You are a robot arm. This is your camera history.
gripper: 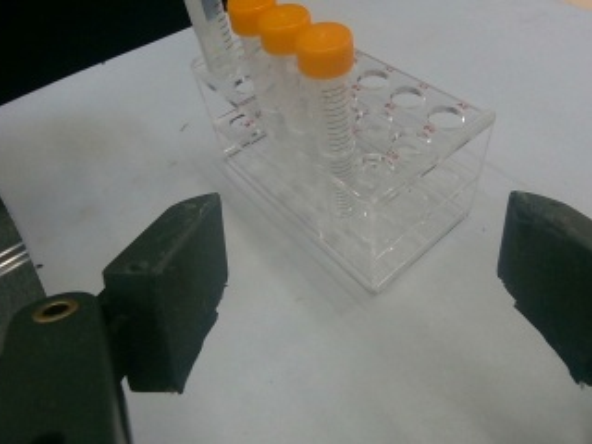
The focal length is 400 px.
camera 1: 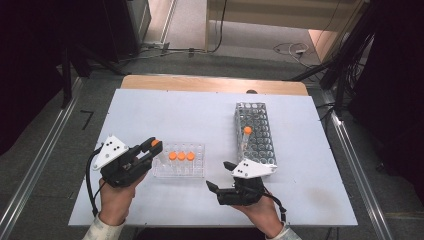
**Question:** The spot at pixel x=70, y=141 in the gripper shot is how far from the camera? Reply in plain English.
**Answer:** 33.6 cm or so.

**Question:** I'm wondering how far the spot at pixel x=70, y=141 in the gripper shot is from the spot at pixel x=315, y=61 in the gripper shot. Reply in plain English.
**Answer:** Best guess: 26.9 cm.

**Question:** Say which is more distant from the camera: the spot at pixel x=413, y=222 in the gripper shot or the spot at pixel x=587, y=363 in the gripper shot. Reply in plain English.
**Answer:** It would be the spot at pixel x=413, y=222 in the gripper shot.

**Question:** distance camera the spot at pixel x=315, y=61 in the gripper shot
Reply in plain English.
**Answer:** 14.0 cm from the camera.

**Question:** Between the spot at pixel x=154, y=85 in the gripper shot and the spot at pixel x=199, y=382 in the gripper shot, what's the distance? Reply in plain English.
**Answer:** Roughly 27.6 cm.

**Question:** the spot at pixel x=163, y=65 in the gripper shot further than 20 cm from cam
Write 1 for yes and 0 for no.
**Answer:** 1

